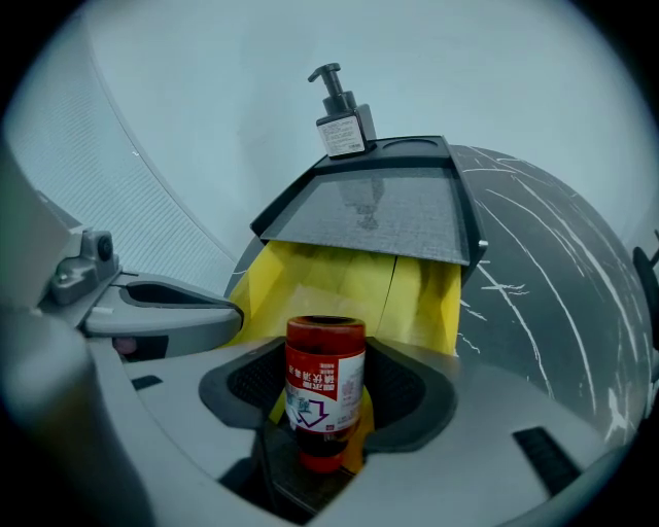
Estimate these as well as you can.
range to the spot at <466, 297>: 115 millimetres
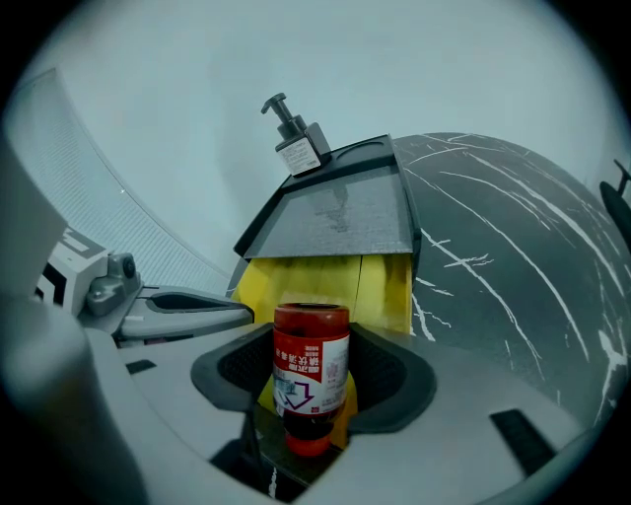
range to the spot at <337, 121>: 405 millimetres
